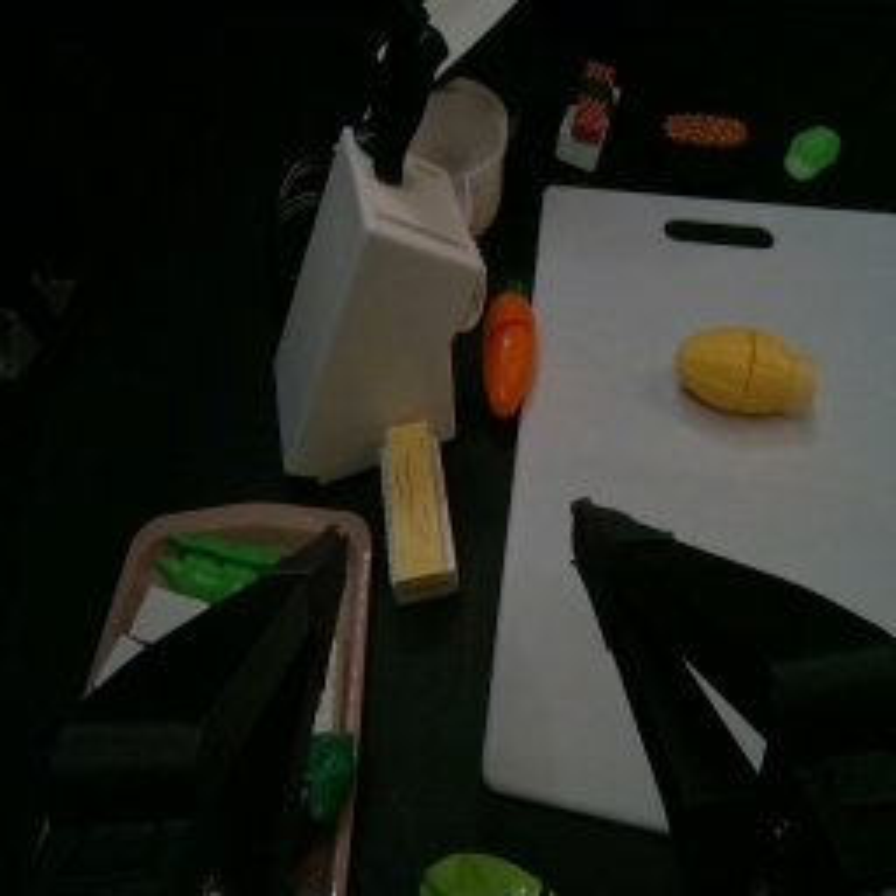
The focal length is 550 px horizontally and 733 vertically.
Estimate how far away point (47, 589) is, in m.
0.33
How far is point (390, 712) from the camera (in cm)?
28.4
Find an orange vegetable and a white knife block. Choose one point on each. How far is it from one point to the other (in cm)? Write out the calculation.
Orange vegetable: at (509, 330), depth ~ 35.2 cm
White knife block: at (390, 278), depth ~ 26.1 cm
Gap across the image ~ 6.6 cm
Depth gap = 35.2 - 26.1 = 9.1 cm
Total distance = sqrt(gap across the image**2 + depth gap**2) = sqrt(6.6**2 + 9.1**2) = 11.2 cm
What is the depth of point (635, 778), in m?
0.26
